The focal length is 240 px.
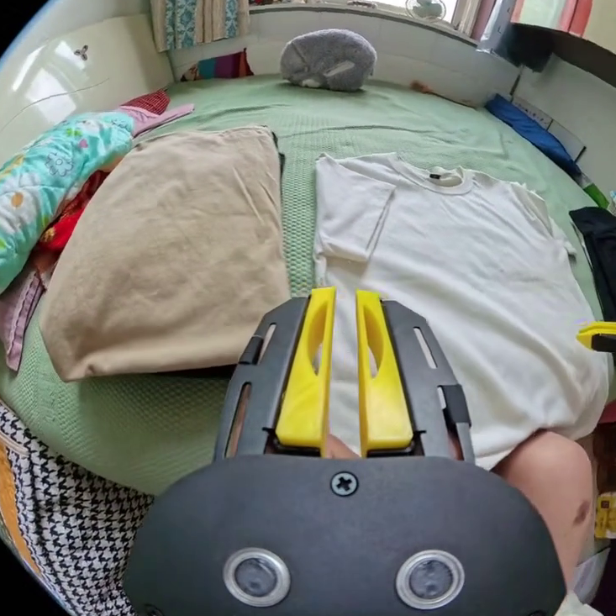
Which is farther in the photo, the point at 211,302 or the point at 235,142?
the point at 235,142

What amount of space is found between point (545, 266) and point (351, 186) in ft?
1.305

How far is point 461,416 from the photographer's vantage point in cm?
6.0

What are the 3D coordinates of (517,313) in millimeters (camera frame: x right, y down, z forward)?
(306, 9, 257)

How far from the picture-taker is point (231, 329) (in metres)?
0.217

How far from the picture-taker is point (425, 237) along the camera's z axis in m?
0.325

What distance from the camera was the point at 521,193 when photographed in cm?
35.0

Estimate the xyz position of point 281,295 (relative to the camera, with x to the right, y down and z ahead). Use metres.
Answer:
(-0.027, -0.013, 0.242)

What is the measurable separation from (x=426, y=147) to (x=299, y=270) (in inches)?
20.46

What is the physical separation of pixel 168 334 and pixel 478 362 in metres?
0.342

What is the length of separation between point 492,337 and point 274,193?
345 mm

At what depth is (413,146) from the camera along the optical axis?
1.576 feet

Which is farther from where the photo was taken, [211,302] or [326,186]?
[326,186]

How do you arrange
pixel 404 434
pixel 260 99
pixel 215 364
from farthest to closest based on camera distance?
pixel 260 99
pixel 215 364
pixel 404 434

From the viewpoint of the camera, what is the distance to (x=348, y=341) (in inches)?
10.35

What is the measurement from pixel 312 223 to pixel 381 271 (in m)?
0.128

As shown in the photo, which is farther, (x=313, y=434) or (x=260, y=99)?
(x=260, y=99)

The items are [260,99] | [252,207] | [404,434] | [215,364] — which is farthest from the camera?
[260,99]

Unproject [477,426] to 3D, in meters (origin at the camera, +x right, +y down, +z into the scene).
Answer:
(0.192, 0.142, 0.207)

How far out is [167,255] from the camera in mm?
218

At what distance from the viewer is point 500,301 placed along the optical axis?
0.270 metres

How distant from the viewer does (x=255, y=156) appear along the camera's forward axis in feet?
0.960

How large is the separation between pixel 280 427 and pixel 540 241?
55.3 centimetres
